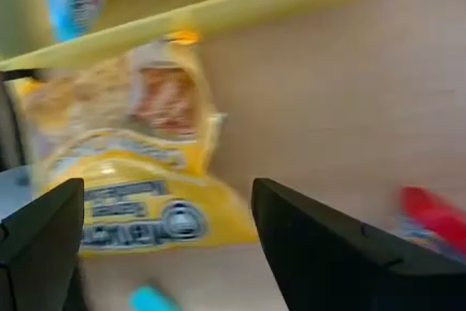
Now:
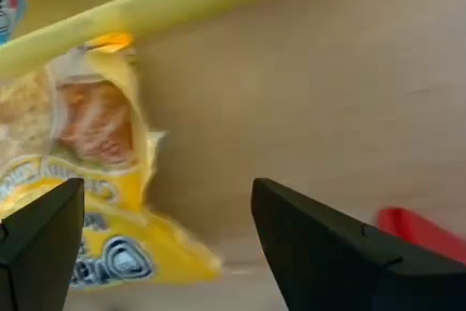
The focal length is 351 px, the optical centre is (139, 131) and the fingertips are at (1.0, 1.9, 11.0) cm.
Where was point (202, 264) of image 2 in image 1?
[246, 227]
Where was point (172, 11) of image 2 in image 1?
[239, 14]
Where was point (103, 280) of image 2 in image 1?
[156, 240]
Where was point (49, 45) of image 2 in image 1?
[132, 36]
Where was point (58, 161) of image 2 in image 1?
[129, 134]
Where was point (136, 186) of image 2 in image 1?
[197, 157]
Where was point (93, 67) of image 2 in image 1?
[170, 56]
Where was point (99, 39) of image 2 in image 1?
[175, 34]
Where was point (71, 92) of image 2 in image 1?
[151, 74]
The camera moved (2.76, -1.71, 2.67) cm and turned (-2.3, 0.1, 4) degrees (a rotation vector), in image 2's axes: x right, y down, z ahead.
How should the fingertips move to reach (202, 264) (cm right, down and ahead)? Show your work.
Same point in image 1: (246, 227)
Lens distortion: small
Corrected for the turn = (246, 227) rotated by (2.3, -0.1, -4) degrees = (250, 204)
Disparity in y = 204 - 264 = -60 px
Pixels from centre = 204 - 131 = 73 px
Depth = (focal length * move down - pixels from centre * move ahead) / disparity = (351 * (-1.71) - 73 * 2.67) / (-60) = (-600.21 - 194.91) / (-60) = -795.12 / (-60) = 13.3 cm
Right of the camera = (x - centre x) * depth / focal length = (202 - 139) * 13.3 / 351 = 2.4 cm
Down from the camera = (y - centre y) * depth / focal length = (264 - 131) * 13.3 / 351 = 5.0 cm
Offset = (right, down, depth) - fingertips = (2.4, 5.0, 13.3) - (1.0, 1.9, 11.0) = (1.4, 3.1, 2.3) cm
Between the fingers? no
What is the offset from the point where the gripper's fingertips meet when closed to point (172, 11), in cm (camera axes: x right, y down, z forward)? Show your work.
Same point in image 1: (239, 14)
Lens distortion: small
Corrected for the turn = (239, 14) rotated by (2.3, -0.1, -4) degrees = (231, -9)
Disparity in x = 231 - 172 = 59 px
Pixels from centre = 231 - 139 = 92 px
Depth = (focal length * move right - pixels from centre * move ahead) / disparity = (351 * 2.76 - 92 * 2.67) / 59 = (968.76 - 245.64) / 59 = 723.12 / 59 = 12.3 cm
Right of the camera = (x - centre x) * depth / focal length = (172 - 139) * 12.3 / 351 = 1.2 cm
Down from the camera = (y - centre y) * depth / focal length = (11 - 131) * 12.3 / 351 = -4.2 cm
Offset = (right, down, depth) - fingertips = (1.2, -4.2, 12.3) - (1.0, 1.9, 11.0) = (0.2, -6.1, 1.3) cm
Between the fingers? no
